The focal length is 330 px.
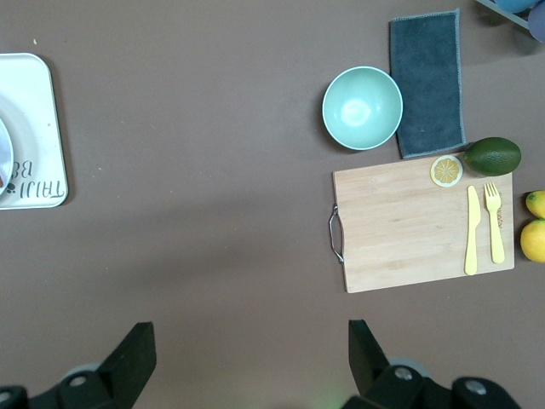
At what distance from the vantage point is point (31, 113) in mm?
575

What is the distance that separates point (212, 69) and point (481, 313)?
696 mm

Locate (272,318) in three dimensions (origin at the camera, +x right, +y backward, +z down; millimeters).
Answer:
(-3, -645, 220)

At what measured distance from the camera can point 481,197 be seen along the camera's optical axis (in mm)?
608

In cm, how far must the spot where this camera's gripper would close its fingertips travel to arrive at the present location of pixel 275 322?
51.2

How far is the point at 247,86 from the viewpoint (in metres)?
0.579

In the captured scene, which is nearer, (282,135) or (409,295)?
(282,135)

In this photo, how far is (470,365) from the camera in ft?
2.194

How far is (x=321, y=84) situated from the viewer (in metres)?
0.582

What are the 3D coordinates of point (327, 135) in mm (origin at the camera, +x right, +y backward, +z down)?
(96, -596, -126)

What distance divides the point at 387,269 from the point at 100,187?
0.557 m

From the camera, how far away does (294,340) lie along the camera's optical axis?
0.652 m

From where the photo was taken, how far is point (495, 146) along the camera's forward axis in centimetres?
53.9

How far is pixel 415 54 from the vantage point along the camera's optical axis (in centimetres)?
57.3

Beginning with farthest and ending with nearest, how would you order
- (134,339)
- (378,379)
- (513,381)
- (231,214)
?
(513,381)
(231,214)
(134,339)
(378,379)

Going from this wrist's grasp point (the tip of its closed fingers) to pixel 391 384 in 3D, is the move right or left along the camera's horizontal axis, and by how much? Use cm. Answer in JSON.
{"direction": "right", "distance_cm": 4.6}

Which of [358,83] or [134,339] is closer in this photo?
[134,339]

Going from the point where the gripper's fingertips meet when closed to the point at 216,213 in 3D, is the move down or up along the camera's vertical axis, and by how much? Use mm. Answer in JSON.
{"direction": "up", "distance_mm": 46}

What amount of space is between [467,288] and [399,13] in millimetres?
528

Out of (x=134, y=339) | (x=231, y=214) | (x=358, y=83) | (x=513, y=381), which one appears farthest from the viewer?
(x=513, y=381)

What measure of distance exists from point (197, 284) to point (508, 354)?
0.647m

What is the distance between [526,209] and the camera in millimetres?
625

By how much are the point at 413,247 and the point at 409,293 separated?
0.312ft

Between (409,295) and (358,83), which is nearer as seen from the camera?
(358,83)

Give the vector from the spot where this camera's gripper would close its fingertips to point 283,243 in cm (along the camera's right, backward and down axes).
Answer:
(2.9, -46.0, 1.1)

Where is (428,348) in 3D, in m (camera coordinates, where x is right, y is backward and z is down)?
(0.312, -0.661, 0.288)

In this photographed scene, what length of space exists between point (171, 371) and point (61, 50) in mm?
630
